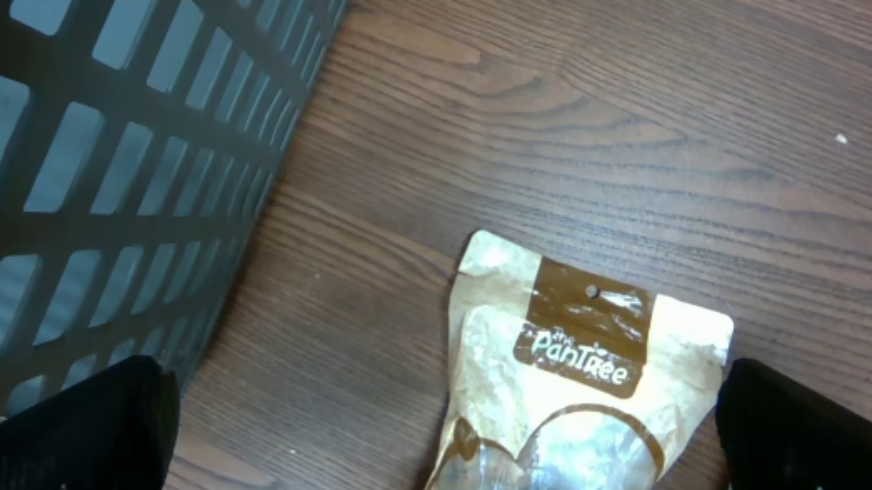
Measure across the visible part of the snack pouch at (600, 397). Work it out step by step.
Real span ≈ 14.5 cm
Endpoints: (449, 362), (700, 421)
Apparent span = √((700 - 449)² + (421 - 362)²) = 258 px
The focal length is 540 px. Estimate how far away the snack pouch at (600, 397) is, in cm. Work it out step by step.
Depth = focal length · real span / apparent span = 540 · 14.5 / 258 = 30.3 cm
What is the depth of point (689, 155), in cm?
32.6
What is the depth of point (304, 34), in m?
0.256
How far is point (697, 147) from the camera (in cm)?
32.6
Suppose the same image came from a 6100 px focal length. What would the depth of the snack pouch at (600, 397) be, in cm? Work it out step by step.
Depth = focal length · real span / apparent span = 6100 · 14.5 / 258 = 342.8 cm
